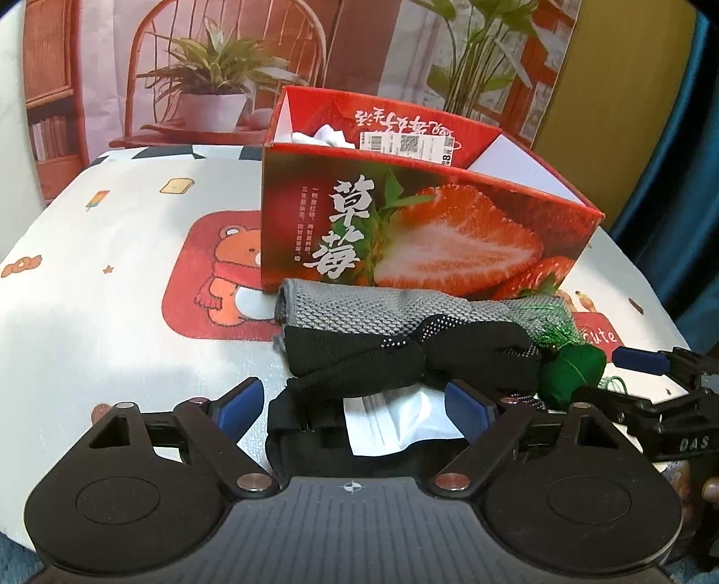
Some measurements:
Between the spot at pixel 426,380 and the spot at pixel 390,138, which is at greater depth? Ranking the spot at pixel 426,380 and the spot at pixel 390,138 by depth, the farther comes out as the spot at pixel 390,138.
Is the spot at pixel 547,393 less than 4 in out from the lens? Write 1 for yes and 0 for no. 0
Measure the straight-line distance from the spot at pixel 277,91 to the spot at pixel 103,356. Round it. Straight-line distance, the spot at pixel 277,91 to the spot at pixel 103,356: 22 in.
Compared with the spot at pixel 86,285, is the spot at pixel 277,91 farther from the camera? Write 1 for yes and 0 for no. 1
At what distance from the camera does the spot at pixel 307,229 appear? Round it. In camera coordinates, the spot at pixel 307,229 has a depth of 9 in.
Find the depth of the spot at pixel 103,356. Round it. Measured from the camera, the spot at pixel 103,356 is 8 in away.
